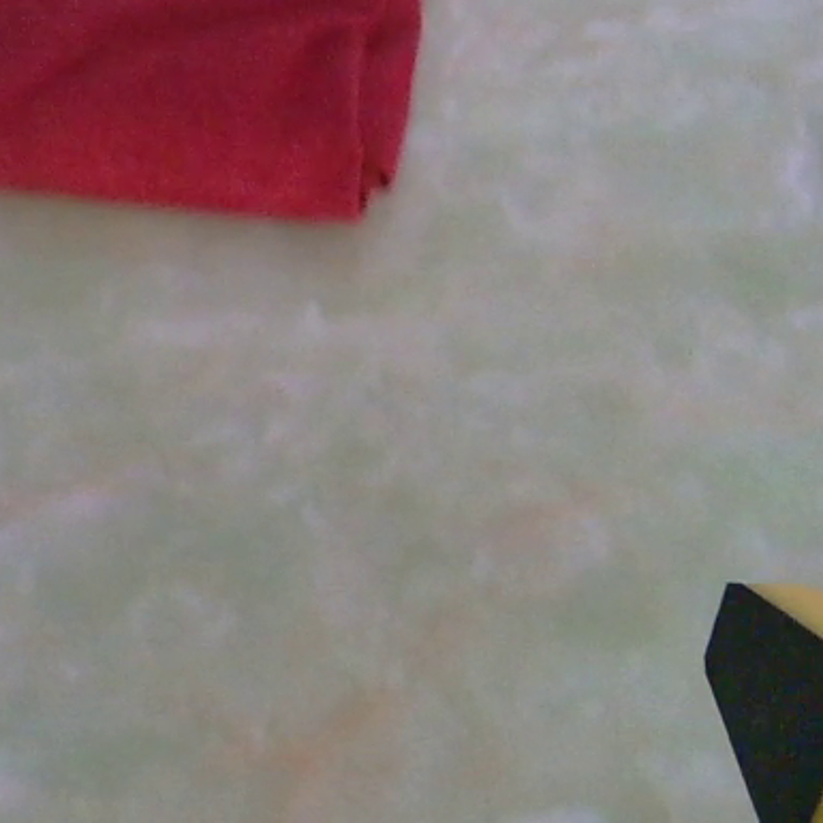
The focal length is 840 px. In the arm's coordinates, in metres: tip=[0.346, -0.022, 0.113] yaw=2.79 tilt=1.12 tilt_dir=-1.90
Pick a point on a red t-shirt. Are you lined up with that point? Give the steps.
Red t-shirt: pixel (39, 1)
Where the gripper would land if lowered vertically: (325, 721)
Offset right in the picture ≈ -0.092 m
Offset up in the picture ≈ 0.207 m
Picture right, in the arm's axes = (cos(yaw), sin(yaw)) = (cos(2.79), sin(2.79)) = (-0.939, 0.344)
Picture up, in the arm's axes = (-sin(yaw), cos(yaw)) = (-0.344, -0.939)
Move = offset right × picture right + offset up × picture up = -0.092 × (-0.939, 0.344) + 0.207 × (-0.344, -0.939) = (0.015, -0.226) m
Target = tip + move = (0.346, -0.022) + (0.015, -0.226) = (0.361, -0.248) m
Distance to move = √(0.015² + (-0.226)²) = 0.226 m
Lined up (within 0.02 m)? 0.226 ≥ 0.02, so no
